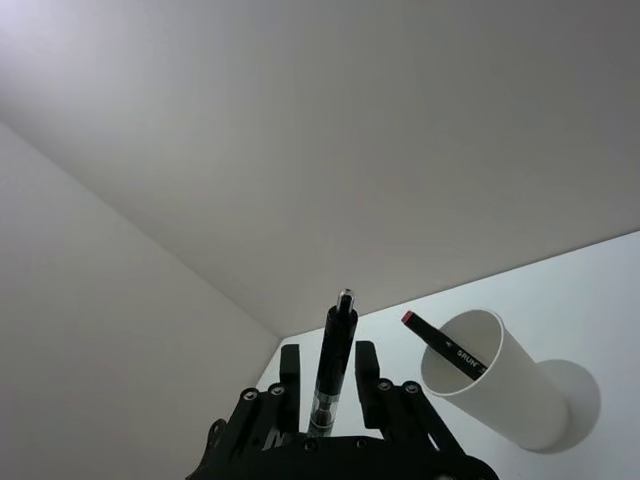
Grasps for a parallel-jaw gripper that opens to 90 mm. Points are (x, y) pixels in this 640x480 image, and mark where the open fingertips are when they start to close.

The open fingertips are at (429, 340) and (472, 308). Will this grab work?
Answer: No

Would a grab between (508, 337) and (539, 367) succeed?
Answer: No

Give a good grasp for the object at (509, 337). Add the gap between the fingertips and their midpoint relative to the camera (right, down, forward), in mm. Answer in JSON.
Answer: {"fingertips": [[414, 351], [489, 296]], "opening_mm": 89, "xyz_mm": [124, 79, 368]}

